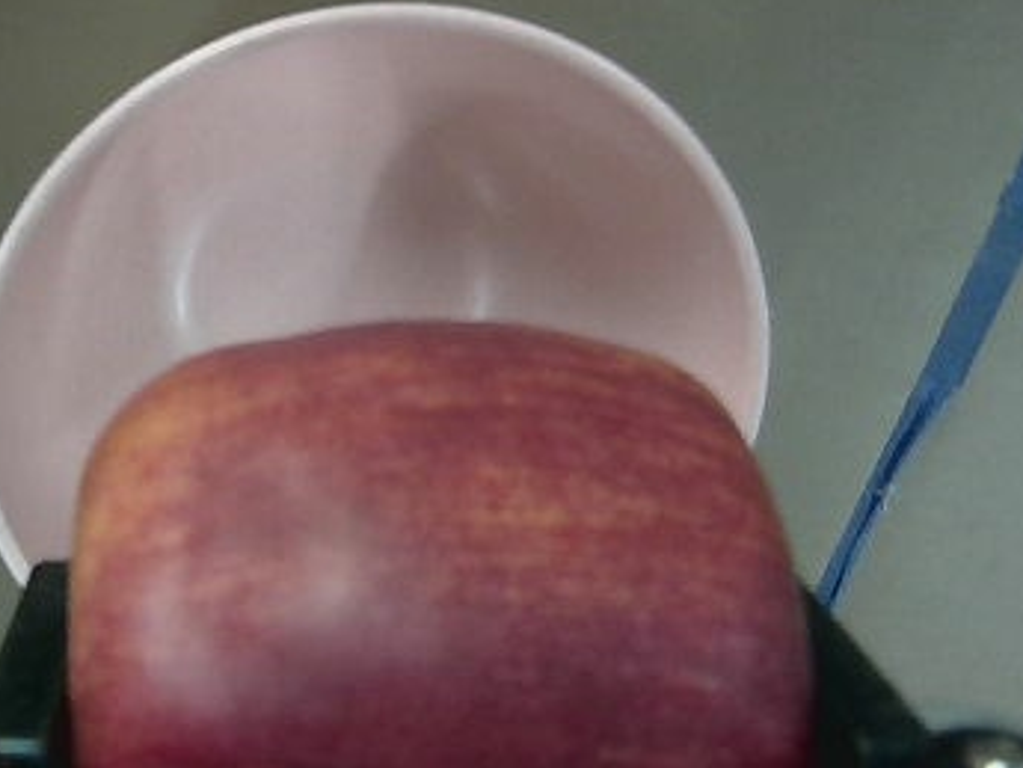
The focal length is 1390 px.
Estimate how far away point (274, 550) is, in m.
0.115
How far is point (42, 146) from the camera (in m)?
0.237
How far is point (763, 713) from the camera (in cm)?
11.5
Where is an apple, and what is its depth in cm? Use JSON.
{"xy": [440, 665], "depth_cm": 11.0}
